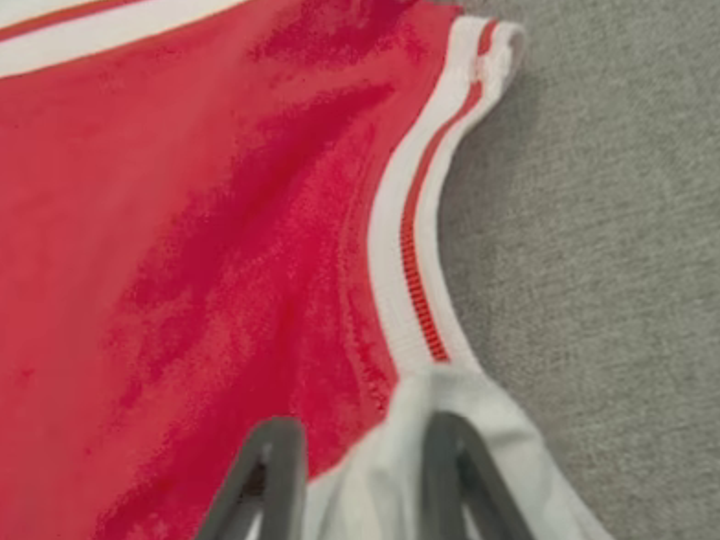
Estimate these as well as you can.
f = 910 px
Euclidean distance the surface at <603, 237> to the surface at <287, 401>:
0.063 metres
Euclidean distance the surface at <397, 357> to the surface at <377, 70>:
0.072 metres
Euclidean distance the surface at <540, 300> to the surface at <21, 474>:
0.110 metres
nearer to lens (the surface at <287, 401> / the surface at <21, 474>):
the surface at <287, 401>
front-most of the surface at <377, 70>, the surface at <603, 237>:
the surface at <603, 237>
the surface at <19, 276> camera range:
0.215 metres
depth reading for the surface at <397, 357>:
0.146 metres
the surface at <540, 300> depth estimate:
0.163 metres
